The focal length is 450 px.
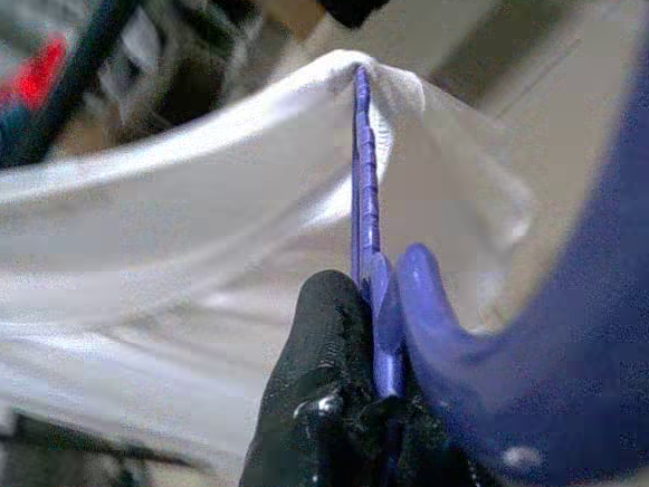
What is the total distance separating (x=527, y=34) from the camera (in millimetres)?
910

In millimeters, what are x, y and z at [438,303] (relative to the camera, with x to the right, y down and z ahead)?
(17, 9, 64)

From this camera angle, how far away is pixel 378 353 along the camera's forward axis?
0.223 ft

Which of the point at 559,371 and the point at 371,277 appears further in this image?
the point at 371,277

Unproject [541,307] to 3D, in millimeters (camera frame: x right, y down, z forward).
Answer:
(27, 8, 55)

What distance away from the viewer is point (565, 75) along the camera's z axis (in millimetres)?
832

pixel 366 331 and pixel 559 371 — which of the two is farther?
pixel 366 331

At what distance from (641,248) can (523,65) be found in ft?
3.280

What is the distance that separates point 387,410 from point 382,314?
0.015 metres

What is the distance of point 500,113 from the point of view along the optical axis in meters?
0.902

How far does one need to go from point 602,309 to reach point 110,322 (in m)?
0.268

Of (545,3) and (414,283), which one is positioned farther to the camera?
(545,3)

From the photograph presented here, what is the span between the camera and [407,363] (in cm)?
6.6

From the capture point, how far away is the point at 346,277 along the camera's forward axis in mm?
85

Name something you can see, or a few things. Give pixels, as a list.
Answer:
- white cloth (199, 208)
- purple hanger (365, 188)

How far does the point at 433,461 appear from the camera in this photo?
0.061 metres

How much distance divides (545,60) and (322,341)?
0.985m

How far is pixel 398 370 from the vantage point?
6.5 cm
